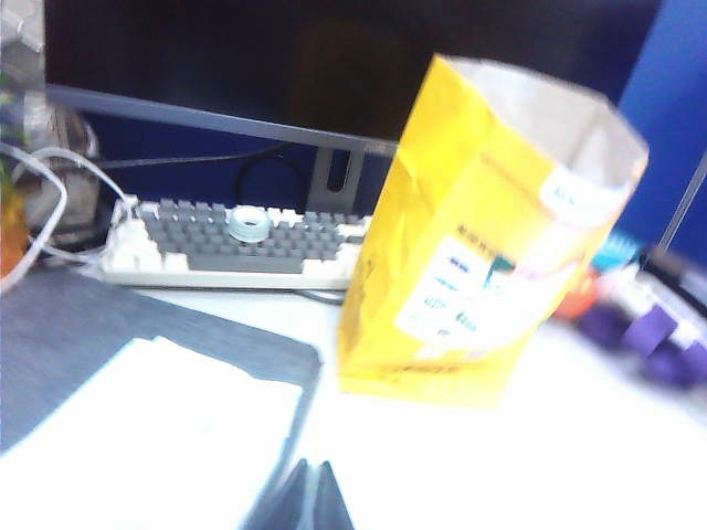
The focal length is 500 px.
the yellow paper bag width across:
15.7 cm.
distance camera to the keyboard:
52.0 cm.
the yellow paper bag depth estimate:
28.4 cm.
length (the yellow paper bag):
28.0 cm.
